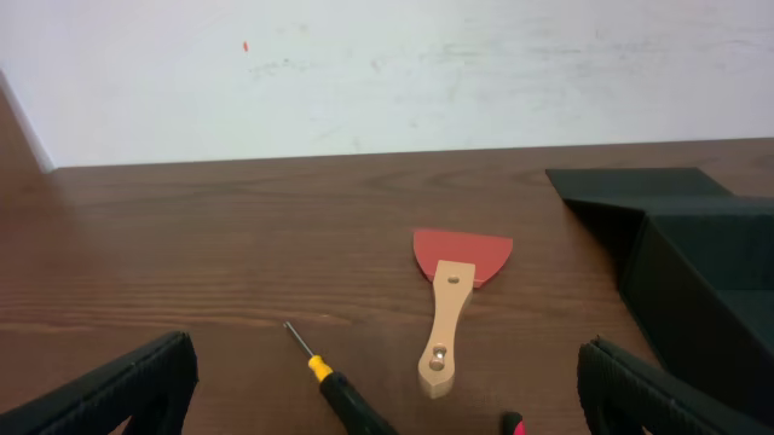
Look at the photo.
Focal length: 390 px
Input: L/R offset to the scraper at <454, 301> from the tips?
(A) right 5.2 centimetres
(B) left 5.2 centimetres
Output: A
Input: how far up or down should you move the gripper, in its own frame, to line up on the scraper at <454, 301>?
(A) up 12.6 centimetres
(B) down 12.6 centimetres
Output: B
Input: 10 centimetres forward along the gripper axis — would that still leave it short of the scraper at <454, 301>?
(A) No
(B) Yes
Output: B
